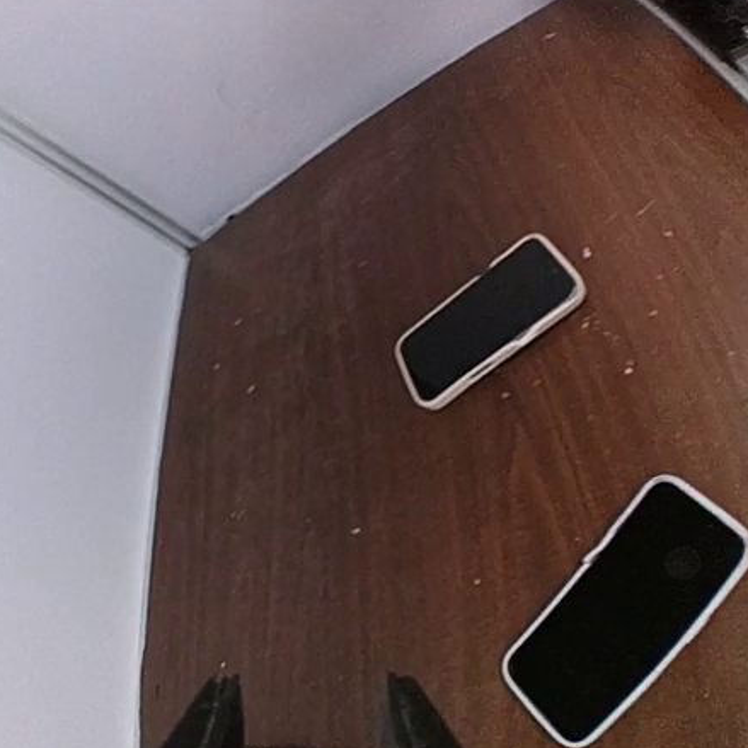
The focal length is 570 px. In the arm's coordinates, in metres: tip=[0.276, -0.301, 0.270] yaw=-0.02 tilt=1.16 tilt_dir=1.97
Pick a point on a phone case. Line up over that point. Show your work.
Phone case: pixel (575, 299)
Going straight down, the gripper lands at: (633, 690)
Gap right in the picture ≈ 0.022 m, ignoring height (the point only appears left of the landing spot because of the viewpoint)
Gap up in the picture ≈ 0.252 m
Picture right, in the arm's axes = (cos(yaw), sin(yaw)) = (cos(-0.02), sin(-0.02)) = (1.000, -0.020)
Picture up, in the arm's axes = (-sin(yaw), cos(yaw)) = (0.020, 1.000)
Move = gap right * picture right + gap up * picture up = 0.022 * (1.000, -0.020) + 0.252 * (0.020, 1.000) = (0.027, 0.252) m
Target = tip + move = (0.276, -0.301) + (0.027, 0.252) = (0.303, -0.049) m
Length of the move = sqrt(0.027^2 + 0.252^2) = 0.253 m
Lined up before moving (within 0.02 m)? 0.253 >= 0.02, so no
